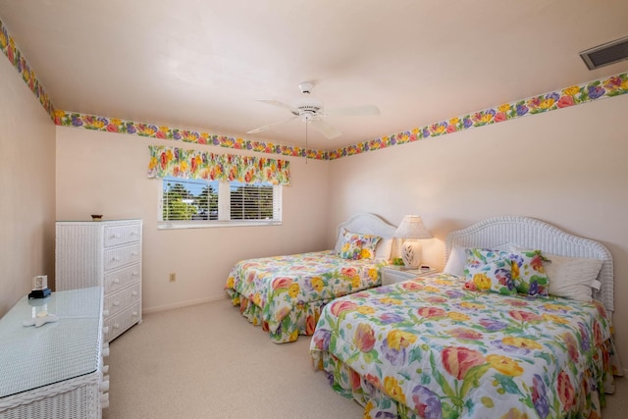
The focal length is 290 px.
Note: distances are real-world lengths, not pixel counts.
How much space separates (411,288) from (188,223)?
3024 mm

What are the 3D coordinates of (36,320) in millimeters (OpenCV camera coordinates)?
(-1455, 582, 1519)

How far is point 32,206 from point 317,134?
319 centimetres

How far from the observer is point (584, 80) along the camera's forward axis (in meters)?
2.51

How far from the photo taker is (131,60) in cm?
211

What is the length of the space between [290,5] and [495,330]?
7.31 feet

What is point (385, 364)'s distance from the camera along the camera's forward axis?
1.76 metres

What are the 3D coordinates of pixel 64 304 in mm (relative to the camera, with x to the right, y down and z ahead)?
(-1589, 606, 1841)

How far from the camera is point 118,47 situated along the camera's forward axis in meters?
1.95

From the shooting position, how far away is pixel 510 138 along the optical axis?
303 centimetres

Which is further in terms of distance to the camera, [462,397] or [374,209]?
[374,209]

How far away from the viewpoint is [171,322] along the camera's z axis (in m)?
3.42

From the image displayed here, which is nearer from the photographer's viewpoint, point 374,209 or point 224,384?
point 224,384

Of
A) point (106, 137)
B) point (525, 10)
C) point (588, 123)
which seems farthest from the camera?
point (106, 137)

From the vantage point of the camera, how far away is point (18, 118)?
204 centimetres

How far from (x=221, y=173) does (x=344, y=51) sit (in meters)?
2.72

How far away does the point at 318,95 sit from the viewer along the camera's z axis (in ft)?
8.97

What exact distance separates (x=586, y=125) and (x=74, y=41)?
13.3 feet

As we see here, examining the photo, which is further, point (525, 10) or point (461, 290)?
point (461, 290)

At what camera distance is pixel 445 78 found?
2.43 metres

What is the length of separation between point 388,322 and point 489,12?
1.94 metres

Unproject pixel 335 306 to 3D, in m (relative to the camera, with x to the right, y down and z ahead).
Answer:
(0.17, 0.77, 2.29)

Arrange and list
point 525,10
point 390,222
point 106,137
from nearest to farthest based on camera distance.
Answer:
1. point 525,10
2. point 106,137
3. point 390,222
